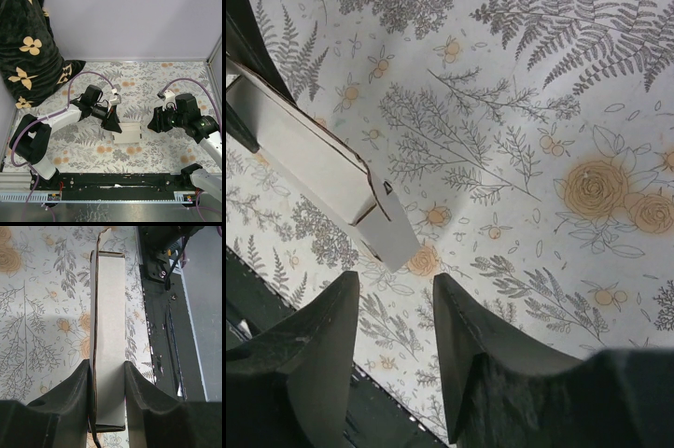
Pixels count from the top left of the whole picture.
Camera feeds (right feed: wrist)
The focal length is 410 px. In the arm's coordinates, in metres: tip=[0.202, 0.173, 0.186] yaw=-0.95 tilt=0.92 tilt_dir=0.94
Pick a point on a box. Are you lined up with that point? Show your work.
Box: pixel (315, 163)
Where the gripper would land if lowered straight down: (485, 247)
Offset right in the image ≈ -0.059 m
Offset up in the image ≈ 0.050 m
Image right, in the arm's axes = (cos(yaw), sin(yaw)) = (cos(-0.95), sin(-0.95)) = (0.582, -0.813)
Image up, in the arm's axes = (-sin(yaw), cos(yaw)) = (0.813, 0.582)
Move = offset right × image right + offset up × image up = -0.059 × (0.582, -0.813) + 0.050 × (0.813, 0.582) = (0.006, 0.077) m
Goal = tip + move = (0.202, 0.173) + (0.006, 0.077) = (0.208, 0.250) m
Length of the move = √(0.006² + 0.077²) = 0.077 m
Lined up (within 0.02 m)? 0.077 ≥ 0.02, so no
